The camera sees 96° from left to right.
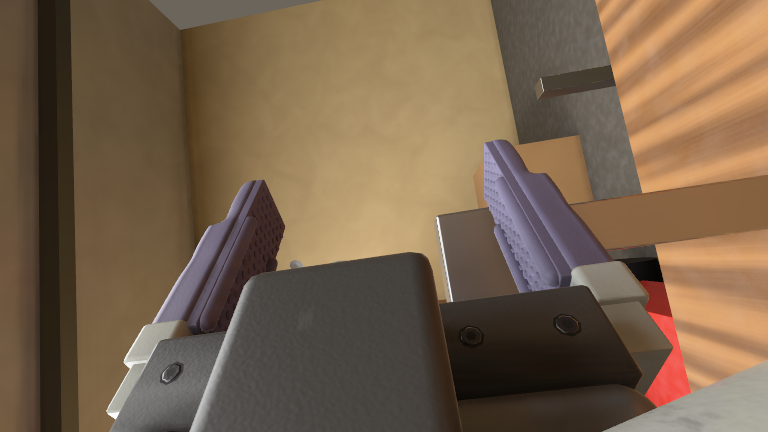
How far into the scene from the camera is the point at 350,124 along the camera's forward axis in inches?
137.62

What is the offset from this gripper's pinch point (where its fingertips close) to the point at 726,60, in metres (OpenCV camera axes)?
(0.327, -0.134, 0.172)

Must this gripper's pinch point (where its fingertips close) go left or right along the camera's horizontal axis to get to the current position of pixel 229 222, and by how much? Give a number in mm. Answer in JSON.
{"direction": "left", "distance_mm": 54}

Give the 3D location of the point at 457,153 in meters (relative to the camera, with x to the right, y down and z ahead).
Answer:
(0.704, -0.599, 3.348)

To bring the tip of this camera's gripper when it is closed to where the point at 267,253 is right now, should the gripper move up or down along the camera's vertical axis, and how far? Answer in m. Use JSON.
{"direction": "down", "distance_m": 0.028}

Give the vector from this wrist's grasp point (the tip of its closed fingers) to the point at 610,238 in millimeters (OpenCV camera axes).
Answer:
(132, 26, 42)

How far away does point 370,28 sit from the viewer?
359.8 centimetres

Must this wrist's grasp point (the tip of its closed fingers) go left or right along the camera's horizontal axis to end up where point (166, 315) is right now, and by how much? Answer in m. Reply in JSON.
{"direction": "left", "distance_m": 0.058}

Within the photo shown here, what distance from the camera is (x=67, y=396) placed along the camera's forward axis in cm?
197.9

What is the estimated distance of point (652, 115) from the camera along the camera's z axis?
1.434ft

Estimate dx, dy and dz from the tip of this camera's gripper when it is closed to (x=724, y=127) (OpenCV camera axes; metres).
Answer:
(0.337, -0.074, 0.185)

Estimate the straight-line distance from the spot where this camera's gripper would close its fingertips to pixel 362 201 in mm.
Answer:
3239

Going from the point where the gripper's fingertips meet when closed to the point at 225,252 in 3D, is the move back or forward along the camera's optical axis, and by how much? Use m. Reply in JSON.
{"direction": "back", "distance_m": 0.041}

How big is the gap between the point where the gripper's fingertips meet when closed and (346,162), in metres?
3.355

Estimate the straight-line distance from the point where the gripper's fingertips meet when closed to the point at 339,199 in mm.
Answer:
3288

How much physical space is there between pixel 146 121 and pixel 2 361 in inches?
81.09

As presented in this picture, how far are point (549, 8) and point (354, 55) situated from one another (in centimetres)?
191.3

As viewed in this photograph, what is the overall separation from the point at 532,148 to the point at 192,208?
3.212m

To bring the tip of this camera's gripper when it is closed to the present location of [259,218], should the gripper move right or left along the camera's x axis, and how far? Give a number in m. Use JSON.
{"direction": "left", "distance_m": 0.047}

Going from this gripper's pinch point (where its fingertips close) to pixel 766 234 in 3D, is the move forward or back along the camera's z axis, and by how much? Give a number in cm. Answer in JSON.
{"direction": "forward", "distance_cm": 16.0}
